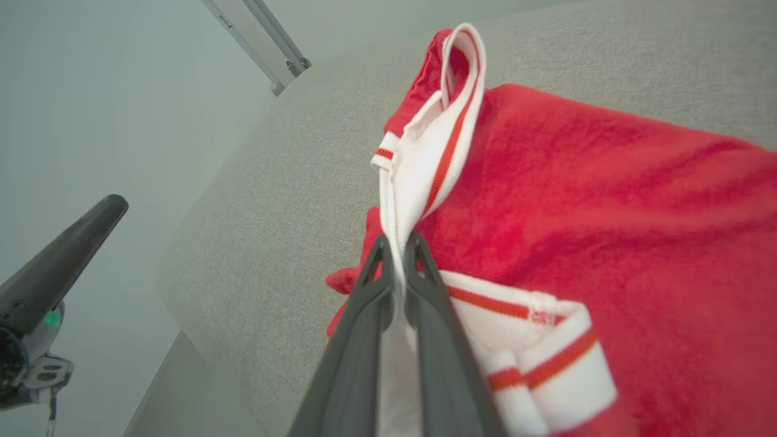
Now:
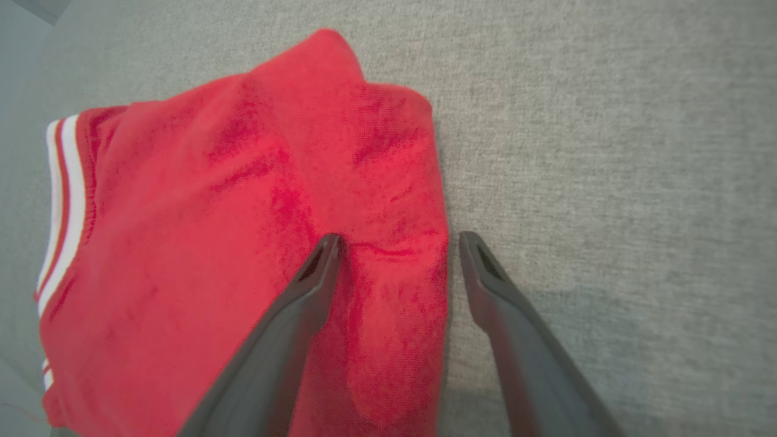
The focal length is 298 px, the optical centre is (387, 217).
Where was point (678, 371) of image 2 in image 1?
out of view
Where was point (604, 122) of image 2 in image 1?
out of view
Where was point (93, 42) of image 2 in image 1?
[353, 103]
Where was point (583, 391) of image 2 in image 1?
on the gripper
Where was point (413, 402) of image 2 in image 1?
out of view
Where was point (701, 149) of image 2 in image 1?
out of view
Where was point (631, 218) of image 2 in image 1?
out of view
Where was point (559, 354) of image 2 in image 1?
on the gripper
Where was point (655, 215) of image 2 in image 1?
out of view
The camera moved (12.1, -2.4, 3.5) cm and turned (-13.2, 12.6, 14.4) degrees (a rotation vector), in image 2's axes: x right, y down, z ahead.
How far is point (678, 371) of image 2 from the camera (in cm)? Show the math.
In image 1: out of view, so can't triangulate
Estimated depth ≈ 7.6 cm
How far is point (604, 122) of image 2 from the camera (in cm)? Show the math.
In image 1: out of view, so can't triangulate
Estimated depth ≈ 9.1 cm
